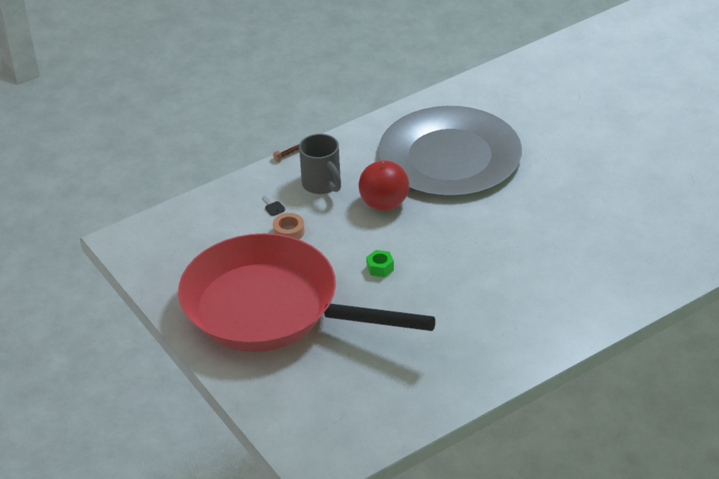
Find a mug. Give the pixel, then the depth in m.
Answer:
(320, 164), 2.596 m

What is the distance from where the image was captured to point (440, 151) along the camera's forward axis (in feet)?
8.876

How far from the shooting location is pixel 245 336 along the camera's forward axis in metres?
2.388

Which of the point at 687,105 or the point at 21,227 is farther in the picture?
the point at 21,227

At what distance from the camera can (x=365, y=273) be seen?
2489mm

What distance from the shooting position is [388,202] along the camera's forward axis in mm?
2560

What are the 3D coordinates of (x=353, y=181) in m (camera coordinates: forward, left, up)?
(2.659, 0.009, 0.097)

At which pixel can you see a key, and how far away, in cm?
(273, 206), 261.2 cm

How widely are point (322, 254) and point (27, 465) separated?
1.002 m

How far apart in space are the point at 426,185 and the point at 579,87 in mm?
395

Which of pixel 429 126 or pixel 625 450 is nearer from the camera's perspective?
pixel 429 126

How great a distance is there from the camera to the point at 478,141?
8.930ft

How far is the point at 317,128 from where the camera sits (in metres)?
3.926

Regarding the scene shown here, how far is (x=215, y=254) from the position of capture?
248.3 centimetres

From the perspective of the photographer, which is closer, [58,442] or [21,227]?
[58,442]

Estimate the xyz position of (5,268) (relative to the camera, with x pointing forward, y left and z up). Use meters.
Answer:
(3.578, 0.796, -0.065)

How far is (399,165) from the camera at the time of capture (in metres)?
2.671

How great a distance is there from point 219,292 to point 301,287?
12.8cm

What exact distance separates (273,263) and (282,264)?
1.5 centimetres
